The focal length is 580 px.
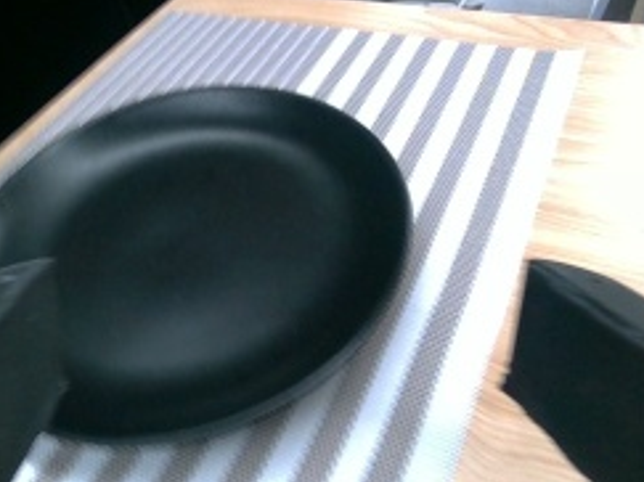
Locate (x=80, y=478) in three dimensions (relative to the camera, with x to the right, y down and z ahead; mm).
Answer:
(-92, 91, 207)

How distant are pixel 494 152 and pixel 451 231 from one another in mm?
61

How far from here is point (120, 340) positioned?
24.2 centimetres

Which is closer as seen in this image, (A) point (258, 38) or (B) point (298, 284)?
(B) point (298, 284)

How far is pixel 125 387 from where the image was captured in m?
0.222

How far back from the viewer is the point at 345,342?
8.27 inches

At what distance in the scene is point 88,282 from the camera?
0.264 m

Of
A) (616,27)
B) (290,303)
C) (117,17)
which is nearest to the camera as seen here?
(290,303)

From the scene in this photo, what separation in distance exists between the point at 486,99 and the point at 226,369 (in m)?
0.218

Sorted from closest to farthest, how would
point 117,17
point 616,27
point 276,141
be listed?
point 276,141 < point 616,27 < point 117,17

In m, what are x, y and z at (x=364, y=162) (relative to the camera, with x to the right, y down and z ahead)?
(0.019, -0.037, 0.279)

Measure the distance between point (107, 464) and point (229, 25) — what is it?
333 mm

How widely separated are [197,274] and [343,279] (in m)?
0.068

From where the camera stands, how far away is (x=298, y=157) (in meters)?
0.301

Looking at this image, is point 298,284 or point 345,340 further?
point 298,284

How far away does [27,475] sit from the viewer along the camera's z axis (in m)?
0.208

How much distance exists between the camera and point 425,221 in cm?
28.4

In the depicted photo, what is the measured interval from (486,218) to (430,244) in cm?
3.0

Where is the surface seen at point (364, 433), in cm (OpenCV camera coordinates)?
(1.5, 7.1, 21.5)

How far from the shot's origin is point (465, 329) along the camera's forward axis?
0.796ft

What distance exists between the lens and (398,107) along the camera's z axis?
34.4cm

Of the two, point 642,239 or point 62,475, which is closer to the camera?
point 62,475

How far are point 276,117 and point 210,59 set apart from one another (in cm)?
12.2
